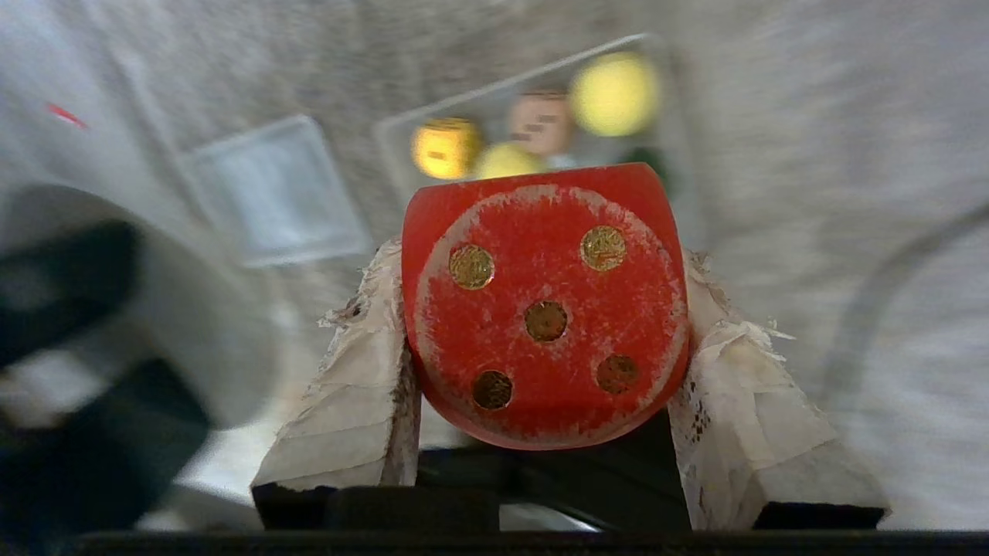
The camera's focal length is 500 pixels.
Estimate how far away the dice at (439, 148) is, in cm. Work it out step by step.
True span ~ 7.1 cm
Endpoints: (412, 148), (480, 148)
Apparent span = 480 - 412 = 68 px
Distance = focal length * true span / apparent span = 500 * 7.1 / 68 = 52.2 cm
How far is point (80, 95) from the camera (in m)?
0.797
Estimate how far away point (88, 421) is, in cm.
91.0
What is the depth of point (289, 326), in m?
0.815
